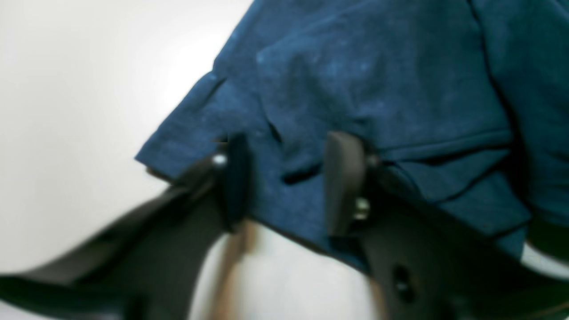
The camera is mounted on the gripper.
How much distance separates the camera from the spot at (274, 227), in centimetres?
10.5 cm

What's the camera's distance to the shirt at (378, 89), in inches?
4.5 in

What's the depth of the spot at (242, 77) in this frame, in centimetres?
11.8 cm

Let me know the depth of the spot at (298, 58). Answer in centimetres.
11.3 cm

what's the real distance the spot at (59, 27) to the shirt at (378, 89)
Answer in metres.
0.177 m

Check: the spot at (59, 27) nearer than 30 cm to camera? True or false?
True

